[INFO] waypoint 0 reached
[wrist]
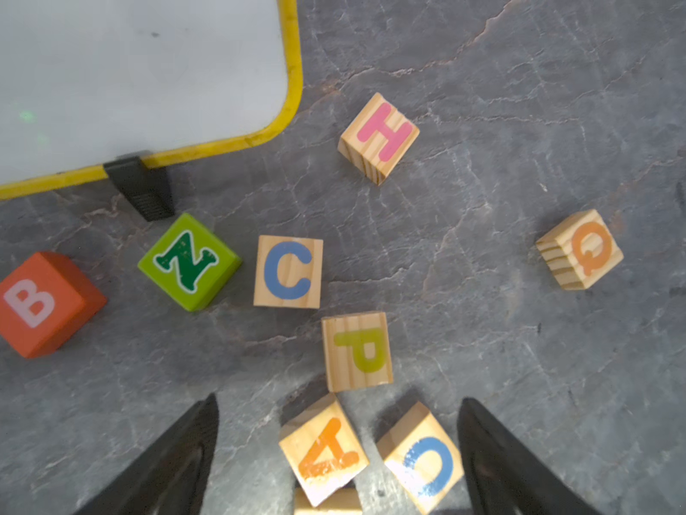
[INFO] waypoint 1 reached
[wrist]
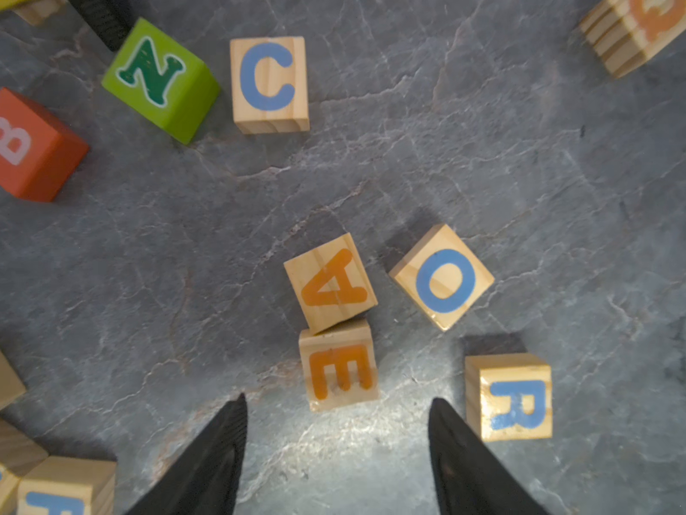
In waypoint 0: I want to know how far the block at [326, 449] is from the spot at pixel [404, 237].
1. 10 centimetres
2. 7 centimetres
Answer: 1
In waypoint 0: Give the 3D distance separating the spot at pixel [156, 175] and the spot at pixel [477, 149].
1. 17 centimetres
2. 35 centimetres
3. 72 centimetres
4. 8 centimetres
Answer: 1
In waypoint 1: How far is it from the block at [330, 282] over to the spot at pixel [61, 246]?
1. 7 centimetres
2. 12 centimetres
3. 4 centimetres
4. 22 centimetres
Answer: 2
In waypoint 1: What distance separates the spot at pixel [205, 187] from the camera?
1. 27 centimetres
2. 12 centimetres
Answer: 2
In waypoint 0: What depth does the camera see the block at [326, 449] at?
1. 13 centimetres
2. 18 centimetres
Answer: 1
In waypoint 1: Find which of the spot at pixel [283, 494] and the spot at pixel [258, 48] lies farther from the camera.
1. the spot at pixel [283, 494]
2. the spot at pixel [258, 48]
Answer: 1
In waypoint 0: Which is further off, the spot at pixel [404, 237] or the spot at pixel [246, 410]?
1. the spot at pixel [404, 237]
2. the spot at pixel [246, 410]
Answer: 1
